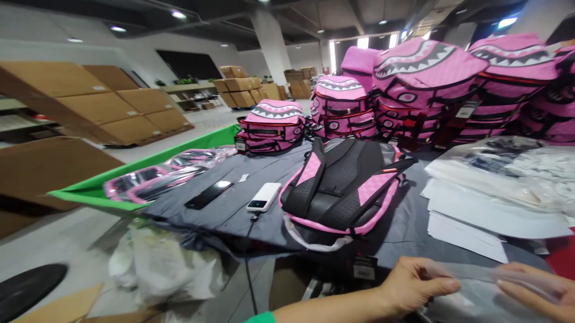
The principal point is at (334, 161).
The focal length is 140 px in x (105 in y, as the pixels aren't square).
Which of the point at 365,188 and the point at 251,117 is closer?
the point at 365,188

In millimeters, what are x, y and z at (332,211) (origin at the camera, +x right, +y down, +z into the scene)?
(-5, 145, 310)

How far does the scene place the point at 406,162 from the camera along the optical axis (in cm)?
48.0

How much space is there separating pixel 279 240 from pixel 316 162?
1.037 feet

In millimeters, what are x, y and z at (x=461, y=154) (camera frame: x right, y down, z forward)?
(649, -53, 720)

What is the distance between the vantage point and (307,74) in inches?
229.50

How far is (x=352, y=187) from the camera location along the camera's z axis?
38.0cm

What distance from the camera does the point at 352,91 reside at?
0.812 metres

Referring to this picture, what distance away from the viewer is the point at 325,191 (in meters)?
0.389

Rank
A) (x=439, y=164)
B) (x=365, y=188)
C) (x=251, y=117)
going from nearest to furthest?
(x=365, y=188) < (x=439, y=164) < (x=251, y=117)

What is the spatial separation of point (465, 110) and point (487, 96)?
8.6 cm

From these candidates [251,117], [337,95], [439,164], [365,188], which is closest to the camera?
[365,188]

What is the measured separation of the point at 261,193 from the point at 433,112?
885mm

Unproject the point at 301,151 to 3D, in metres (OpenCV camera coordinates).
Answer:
(-0.197, -0.087, 0.831)

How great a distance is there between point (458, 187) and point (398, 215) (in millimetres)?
277

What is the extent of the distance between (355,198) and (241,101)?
668.8 cm

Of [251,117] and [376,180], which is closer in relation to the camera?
[376,180]

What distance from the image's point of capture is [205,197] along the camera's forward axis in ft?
1.880

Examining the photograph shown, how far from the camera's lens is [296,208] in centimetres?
34.6

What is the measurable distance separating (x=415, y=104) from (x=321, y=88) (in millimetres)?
526

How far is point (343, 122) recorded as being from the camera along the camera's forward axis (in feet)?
2.520

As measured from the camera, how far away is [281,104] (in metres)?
0.940
